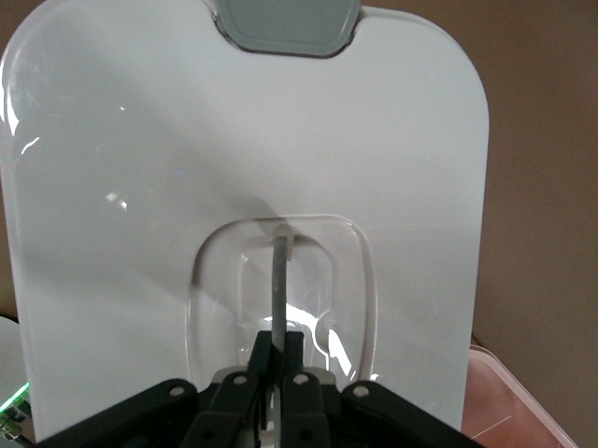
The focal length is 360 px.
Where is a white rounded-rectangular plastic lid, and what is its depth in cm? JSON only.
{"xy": [113, 187], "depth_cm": 15.8}
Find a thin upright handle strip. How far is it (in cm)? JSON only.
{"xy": [278, 281], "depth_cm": 15.9}
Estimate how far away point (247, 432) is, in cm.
10.2
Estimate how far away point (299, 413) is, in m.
0.095
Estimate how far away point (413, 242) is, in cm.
18.8
